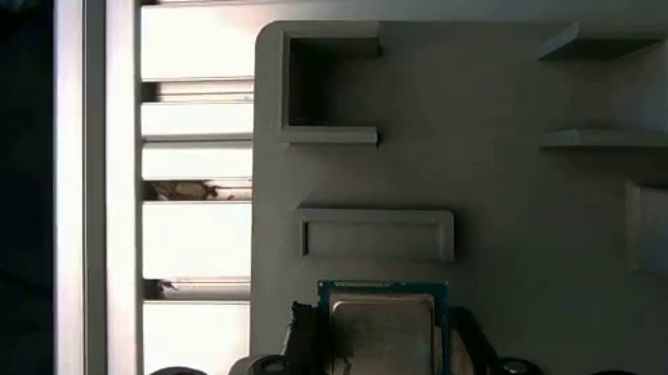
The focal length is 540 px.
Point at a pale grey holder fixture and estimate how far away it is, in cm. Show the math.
Location: (629, 69)
Opposite edges: (611, 26), (611, 146)
Apparent size = 146 - 26 = 120 px
True size ≈ 3.7 cm
Distance from the camera = focal length · true size / apparent size = 540 · 3.7 / 120 = 16.6 cm
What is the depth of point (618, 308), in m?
0.197
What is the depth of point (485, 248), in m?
0.200
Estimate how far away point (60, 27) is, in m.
0.218
